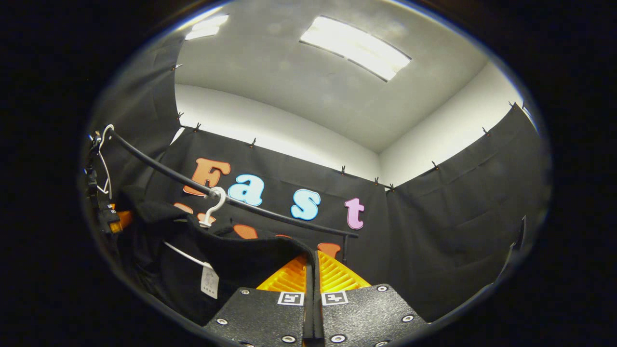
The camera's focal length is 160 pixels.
**Question:** Tell me the distance from the camera to the spot at pixel (245, 117). Measure in cm. Tell me briefly.
**Answer:** Depth: 195.6cm.

**Question:** Quick one: how much further out is the spot at pixel (348, 177) than the spot at pixel (288, 212)? Measure in cm. Tell me briefly.
**Answer:** 35.0cm.

**Question:** How far is the spot at pixel (182, 147) from where the picture was taken? Measure in cm. Tell me briefly.
**Answer:** The spot at pixel (182, 147) sits about 92.7cm away.

